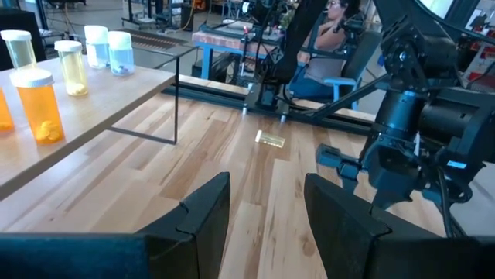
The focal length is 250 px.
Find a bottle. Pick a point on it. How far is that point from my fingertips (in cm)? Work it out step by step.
Where the fingertips would meet: at (272, 185), depth ≈ 11.0 cm
Bottle: at (69, 47), depth ≈ 29.4 cm
Ahead = object depth - fingertip depth = 29.4 - 11.0 = 18.4 cm
Right of the fingertips ≈ -22.3 cm
Down from the fingertips ≈ -13.0 cm
Total distance = √(ahead² + right² + down²) = √(18.4² + (-22.3)² + (-13.0)²) = 31.7 cm
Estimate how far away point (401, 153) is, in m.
0.327
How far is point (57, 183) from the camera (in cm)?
38.4
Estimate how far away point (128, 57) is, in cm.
40.4
